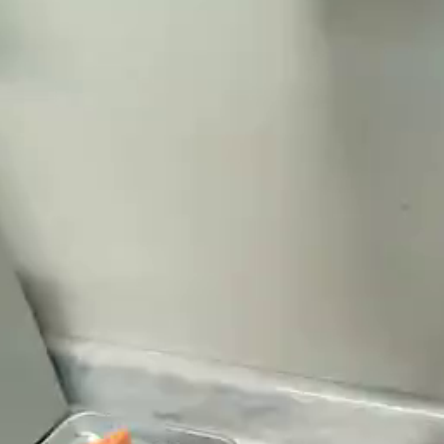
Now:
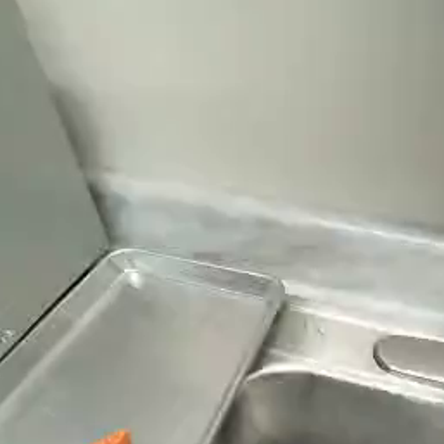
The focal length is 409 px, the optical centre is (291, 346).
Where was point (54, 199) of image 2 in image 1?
[14, 376]
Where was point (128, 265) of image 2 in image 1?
[85, 428]
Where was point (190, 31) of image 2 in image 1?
[152, 237]
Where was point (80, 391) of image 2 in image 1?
out of view
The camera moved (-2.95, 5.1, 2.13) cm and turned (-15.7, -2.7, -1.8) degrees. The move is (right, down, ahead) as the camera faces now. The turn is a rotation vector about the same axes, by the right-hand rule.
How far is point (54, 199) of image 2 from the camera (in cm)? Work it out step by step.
Match in image 1: (14, 376)
Lens distortion: small
Corrected for the turn = (14, 376) rotated by (15.7, 2.7, 1.8) degrees = (37, 255)
Parallax in y = 255 − 199 = 56 px
Pixels from centre = 255 − 346 = -91 px
Depth = (focal length × move down − pixels from centre × move ahead) / parallax = (409 × 5.1 − (-91) × 2.13) / 56 = (2085.9 − (-193.83)) / 56 = 2279.73 / 56 = 40.7 cm
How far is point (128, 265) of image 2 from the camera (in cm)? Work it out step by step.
Match in image 1: (85, 428)
Lens distortion: small
Corrected for the turn = (85, 428) rotated by (15.7, 2.7, 1.8) degrees = (111, 308)
Parallax in y = 308 − 265 = 43 px
Pixels from centre = 308 − 346 = -38 px
Depth = (focal length × move down − pixels from centre × move ahead) / parallax = (409 × 5.1 − (-38) × 2.13) / 43 = (2085.9 − (-80.94)) / 43 = 2166.84 / 43 = 50.4 cm
